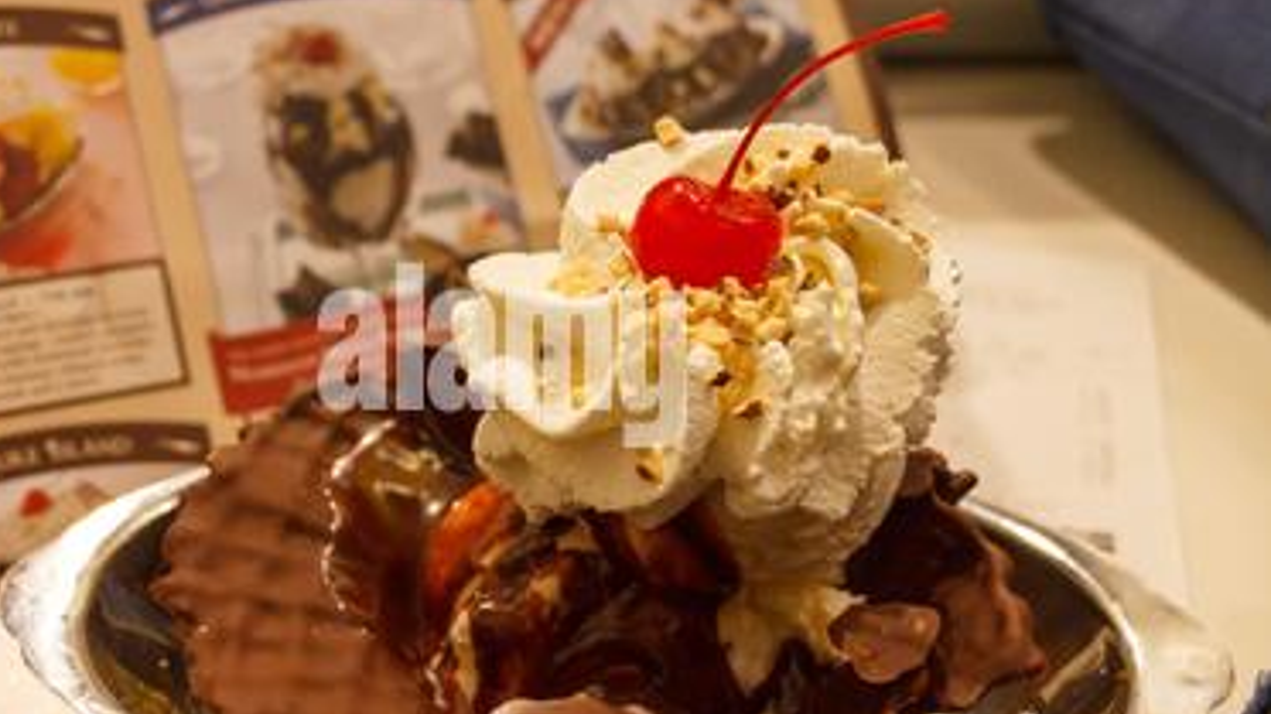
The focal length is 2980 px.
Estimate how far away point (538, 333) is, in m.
0.489
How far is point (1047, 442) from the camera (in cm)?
64.7
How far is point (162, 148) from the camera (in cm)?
63.1
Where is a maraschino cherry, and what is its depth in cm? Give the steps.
Pixel: (729, 213)
Endpoints: (654, 278), (934, 11)
Span in pixels = √((934 − 654)² + (278 − 11)²) = 387 px
Real span ≈ 6.3 cm
Depth = focal length × real span ÷ span in pixels = 2980 × 6.3 ÷ 387 = 48.5 cm
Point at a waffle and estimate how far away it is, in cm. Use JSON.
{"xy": [305, 633], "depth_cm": 50.7}
